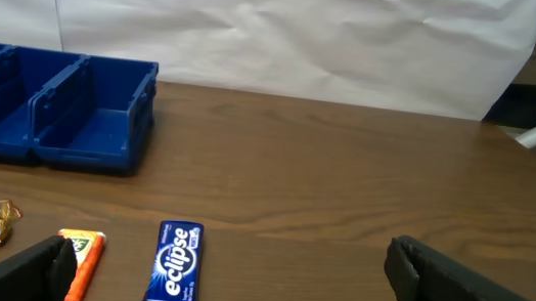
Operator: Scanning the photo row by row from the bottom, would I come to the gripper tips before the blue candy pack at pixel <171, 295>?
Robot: No.
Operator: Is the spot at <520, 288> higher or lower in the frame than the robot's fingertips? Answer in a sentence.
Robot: The spot at <520, 288> is lower in the frame.
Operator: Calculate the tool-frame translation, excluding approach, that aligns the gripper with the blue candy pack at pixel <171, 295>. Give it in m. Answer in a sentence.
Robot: The alignment correction needed for the blue candy pack at pixel <171, 295> in the gripper's own frame is 0.046 metres left and 0.136 metres down.
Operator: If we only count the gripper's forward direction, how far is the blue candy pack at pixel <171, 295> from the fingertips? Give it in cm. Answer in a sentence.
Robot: In the pointing direction, the distance still to close between the jaws and the blue candy pack at pixel <171, 295> is 7.7 centimetres.
